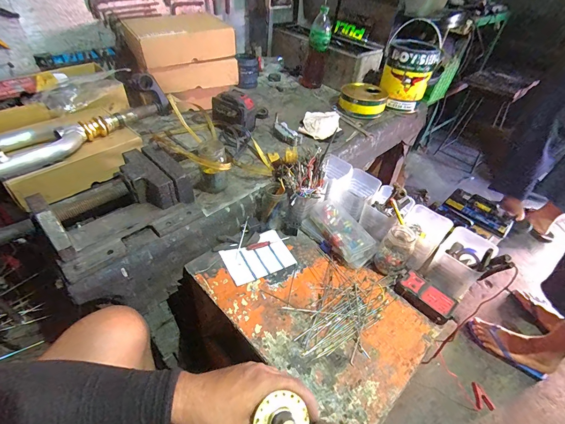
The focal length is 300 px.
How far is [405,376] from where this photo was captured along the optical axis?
0.49 meters

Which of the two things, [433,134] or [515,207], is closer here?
[515,207]

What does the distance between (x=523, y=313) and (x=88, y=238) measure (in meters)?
1.45

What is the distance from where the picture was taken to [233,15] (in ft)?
3.75

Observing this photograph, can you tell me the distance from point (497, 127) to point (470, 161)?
0.24 meters

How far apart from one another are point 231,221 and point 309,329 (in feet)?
0.93

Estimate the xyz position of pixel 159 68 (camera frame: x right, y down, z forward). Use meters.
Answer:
(-0.343, -0.399, 0.824)

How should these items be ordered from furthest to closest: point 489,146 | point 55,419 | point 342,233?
point 489,146, point 342,233, point 55,419

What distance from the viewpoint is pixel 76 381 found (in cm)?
34.3

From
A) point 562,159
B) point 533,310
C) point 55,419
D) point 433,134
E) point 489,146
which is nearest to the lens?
point 55,419

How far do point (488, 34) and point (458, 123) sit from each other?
0.52m

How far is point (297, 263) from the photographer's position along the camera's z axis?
64.2cm

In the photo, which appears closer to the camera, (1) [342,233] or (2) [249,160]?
(1) [342,233]

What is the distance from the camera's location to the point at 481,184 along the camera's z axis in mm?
1720

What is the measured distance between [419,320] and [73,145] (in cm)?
77.7

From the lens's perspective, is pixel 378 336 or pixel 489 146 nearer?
pixel 378 336

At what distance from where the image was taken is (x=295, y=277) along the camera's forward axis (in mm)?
619

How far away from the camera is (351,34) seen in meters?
1.26

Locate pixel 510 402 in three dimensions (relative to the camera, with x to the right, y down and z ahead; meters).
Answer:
(0.703, 0.585, 0.910)

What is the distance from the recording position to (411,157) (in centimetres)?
191.5

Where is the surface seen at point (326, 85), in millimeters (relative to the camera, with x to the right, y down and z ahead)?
(177, -512, 1200)

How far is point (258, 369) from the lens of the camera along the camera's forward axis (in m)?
0.35

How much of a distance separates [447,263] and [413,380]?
1.878 feet
